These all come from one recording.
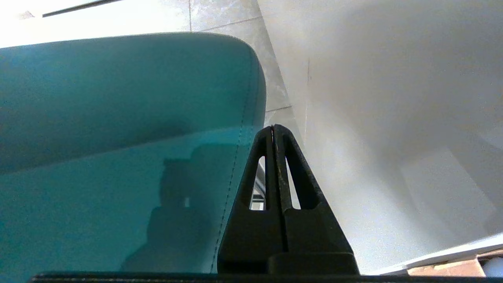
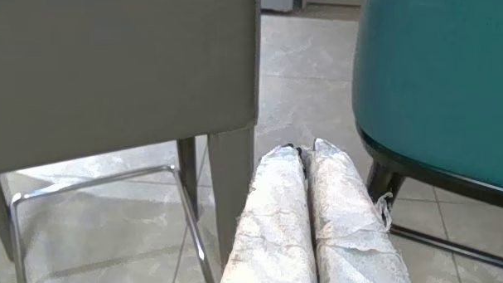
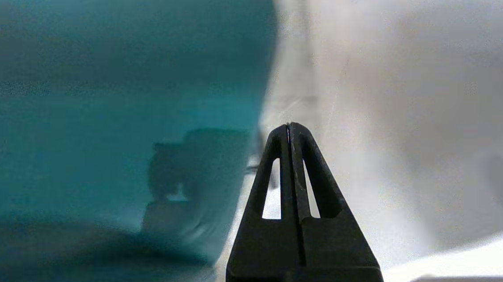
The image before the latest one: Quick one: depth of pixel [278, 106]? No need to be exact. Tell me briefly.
Estimated at 172 cm.
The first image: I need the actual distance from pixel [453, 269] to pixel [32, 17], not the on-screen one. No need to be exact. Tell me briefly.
Just about 239 cm.
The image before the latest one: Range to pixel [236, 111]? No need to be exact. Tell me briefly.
Maybe 62 cm.
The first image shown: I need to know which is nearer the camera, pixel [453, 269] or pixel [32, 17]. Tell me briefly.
Pixel [453, 269] is the nearer one.
